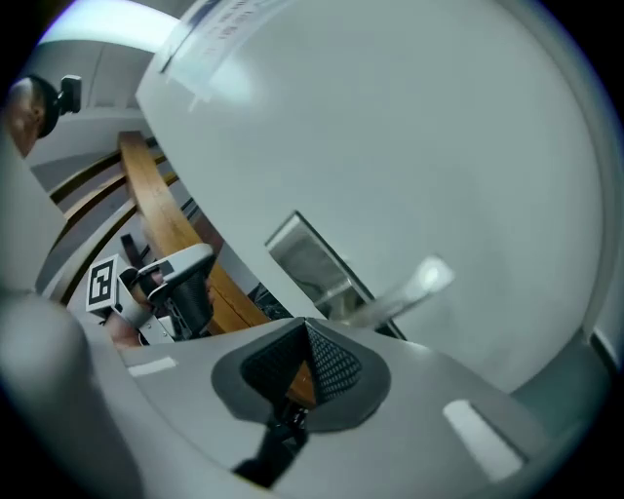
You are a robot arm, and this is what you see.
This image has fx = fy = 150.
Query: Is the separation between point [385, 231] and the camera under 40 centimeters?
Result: Yes
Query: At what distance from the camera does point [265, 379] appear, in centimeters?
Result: 6.3 centimeters.
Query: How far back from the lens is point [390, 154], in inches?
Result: Depth: 5.6 inches.
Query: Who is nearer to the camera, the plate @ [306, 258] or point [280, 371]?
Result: Point [280, 371], I think.
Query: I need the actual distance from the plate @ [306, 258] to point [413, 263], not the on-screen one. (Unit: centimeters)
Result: Just about 14.7 centimeters.
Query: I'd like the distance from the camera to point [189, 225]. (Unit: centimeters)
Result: Close to 48.0 centimeters.
